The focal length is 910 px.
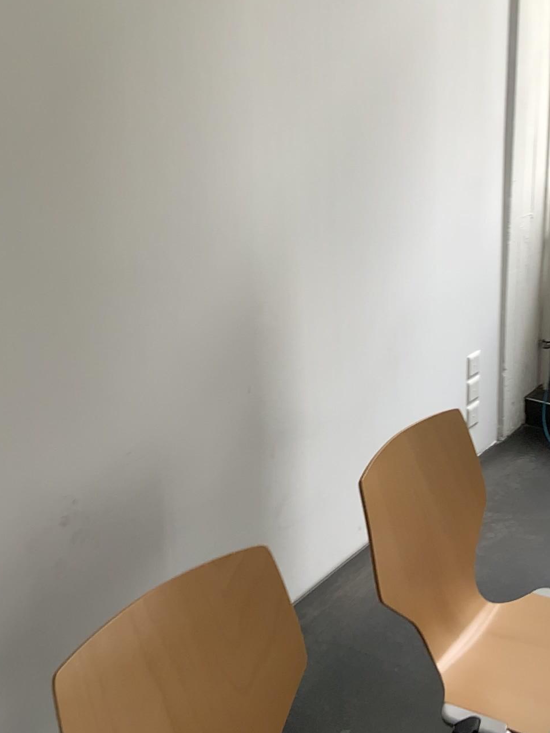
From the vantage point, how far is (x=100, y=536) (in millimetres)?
2070

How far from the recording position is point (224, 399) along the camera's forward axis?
2311 mm

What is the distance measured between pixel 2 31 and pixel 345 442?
1.59m

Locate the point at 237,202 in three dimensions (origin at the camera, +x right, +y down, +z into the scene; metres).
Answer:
(-0.09, -0.40, 2.19)

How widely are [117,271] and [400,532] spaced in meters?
0.80

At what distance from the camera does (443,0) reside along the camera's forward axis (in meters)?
2.67

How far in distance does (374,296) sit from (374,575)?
118 centimetres

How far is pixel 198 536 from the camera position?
7.66 feet

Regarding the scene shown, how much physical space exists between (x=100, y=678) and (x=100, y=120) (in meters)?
1.06

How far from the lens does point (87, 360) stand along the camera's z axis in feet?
6.35

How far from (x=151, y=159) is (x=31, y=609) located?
3.19 feet

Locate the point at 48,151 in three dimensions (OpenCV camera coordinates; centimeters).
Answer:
(-43, -41, 175)

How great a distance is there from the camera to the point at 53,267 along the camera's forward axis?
5.95 feet

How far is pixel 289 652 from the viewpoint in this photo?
1544 mm

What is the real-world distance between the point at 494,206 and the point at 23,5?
6.57 feet

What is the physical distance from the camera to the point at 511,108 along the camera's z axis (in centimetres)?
314

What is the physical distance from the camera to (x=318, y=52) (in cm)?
229

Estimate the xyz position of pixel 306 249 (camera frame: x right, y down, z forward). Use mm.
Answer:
(84, -314, 2438)
